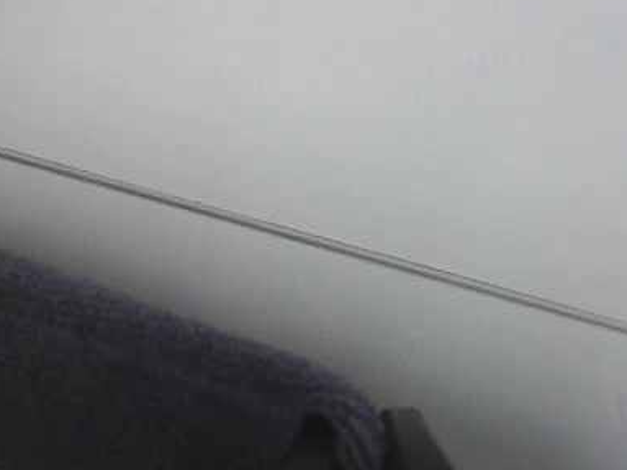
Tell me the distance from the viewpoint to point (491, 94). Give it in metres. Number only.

0.234

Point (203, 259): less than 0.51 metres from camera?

Yes

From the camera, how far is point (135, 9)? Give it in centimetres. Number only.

27.3

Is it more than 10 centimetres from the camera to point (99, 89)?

Yes

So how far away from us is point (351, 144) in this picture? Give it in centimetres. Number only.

23.7

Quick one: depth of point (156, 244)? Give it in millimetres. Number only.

235

